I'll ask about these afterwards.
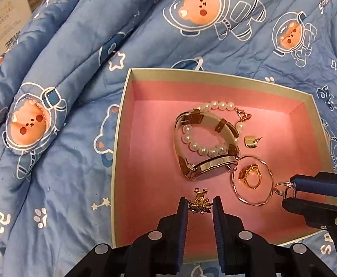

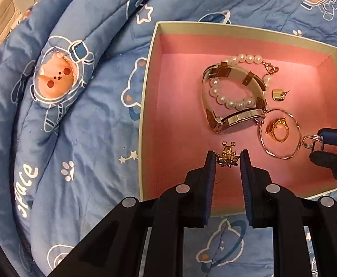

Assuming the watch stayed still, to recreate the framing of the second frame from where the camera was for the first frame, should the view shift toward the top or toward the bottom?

Toward the bottom

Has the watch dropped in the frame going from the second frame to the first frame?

Yes

